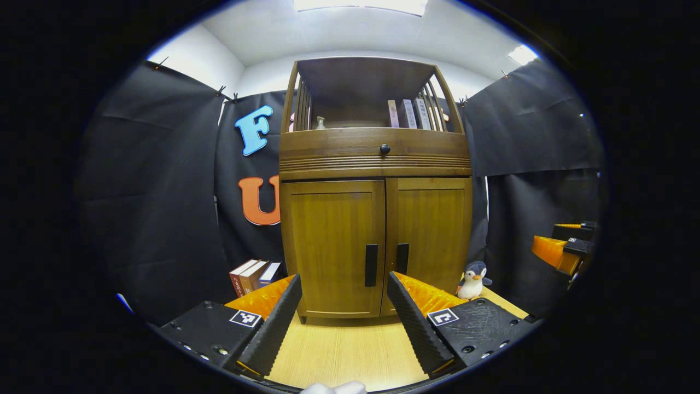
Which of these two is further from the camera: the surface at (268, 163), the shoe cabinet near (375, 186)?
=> the surface at (268, 163)
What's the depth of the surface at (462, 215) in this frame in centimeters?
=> ~42.6 cm
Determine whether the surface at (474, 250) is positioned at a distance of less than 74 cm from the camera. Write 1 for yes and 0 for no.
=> 0
